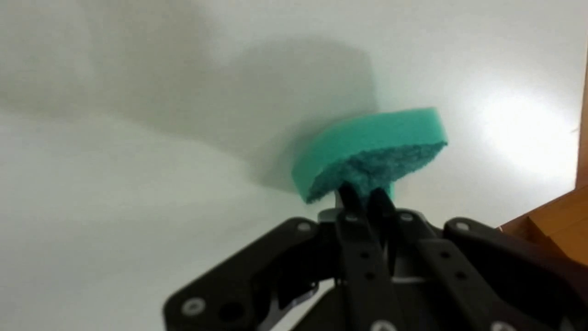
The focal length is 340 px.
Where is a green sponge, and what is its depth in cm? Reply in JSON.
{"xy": [376, 133], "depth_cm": 13.3}
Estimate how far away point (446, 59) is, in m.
0.148
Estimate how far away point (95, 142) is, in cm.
13.6
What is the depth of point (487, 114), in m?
0.178
